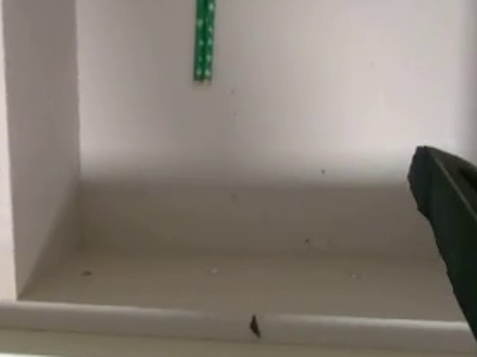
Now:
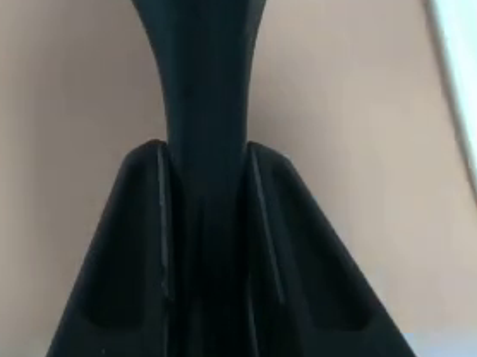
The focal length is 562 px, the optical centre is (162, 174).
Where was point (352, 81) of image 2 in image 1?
out of view
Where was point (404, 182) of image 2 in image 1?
out of view
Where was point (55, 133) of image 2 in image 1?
out of view
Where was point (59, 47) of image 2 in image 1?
out of view
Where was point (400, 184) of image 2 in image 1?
out of view
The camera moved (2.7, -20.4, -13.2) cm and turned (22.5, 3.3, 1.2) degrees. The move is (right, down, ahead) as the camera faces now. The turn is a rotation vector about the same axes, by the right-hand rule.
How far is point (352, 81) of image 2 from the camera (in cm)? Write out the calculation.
Same point in image 1: out of view, so can't triangulate
Depth by eye: about 21.4 cm
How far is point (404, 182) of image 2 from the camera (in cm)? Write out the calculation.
Same point in image 1: out of view, so can't triangulate
Depth by eye: about 20.5 cm
